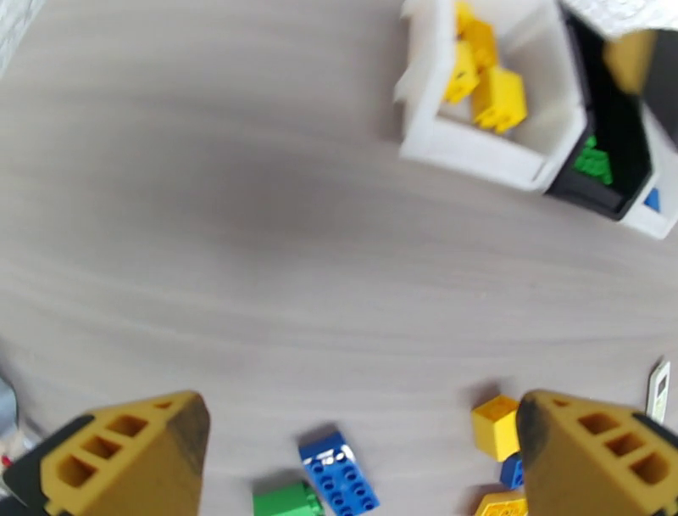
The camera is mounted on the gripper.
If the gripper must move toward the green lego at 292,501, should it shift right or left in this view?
left
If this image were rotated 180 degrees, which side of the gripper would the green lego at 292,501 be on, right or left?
right
